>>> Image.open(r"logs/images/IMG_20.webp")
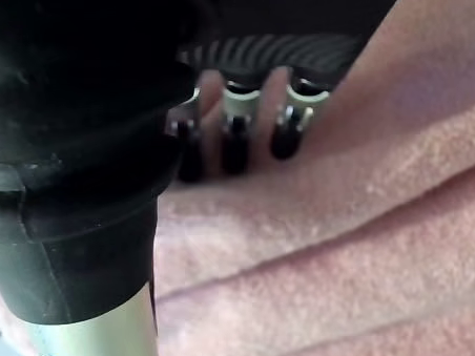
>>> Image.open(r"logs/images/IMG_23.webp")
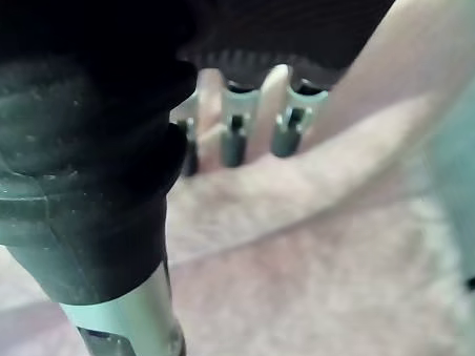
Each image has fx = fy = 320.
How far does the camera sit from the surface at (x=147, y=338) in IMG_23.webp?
Around 3.4 inches
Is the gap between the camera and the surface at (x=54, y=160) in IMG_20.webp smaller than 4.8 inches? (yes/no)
Yes
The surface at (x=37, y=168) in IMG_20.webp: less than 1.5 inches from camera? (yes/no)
No
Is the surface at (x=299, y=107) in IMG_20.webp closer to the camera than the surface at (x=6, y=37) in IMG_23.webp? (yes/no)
No
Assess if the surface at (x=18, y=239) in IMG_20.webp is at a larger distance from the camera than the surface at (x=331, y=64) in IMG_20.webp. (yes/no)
No
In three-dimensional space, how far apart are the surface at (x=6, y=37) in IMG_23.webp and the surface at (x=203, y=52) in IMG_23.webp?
Around 1.9 inches
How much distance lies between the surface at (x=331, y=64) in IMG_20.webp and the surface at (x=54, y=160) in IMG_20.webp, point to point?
Around 3.0 inches
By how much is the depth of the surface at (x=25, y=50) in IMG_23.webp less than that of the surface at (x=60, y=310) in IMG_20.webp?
1.0 inches
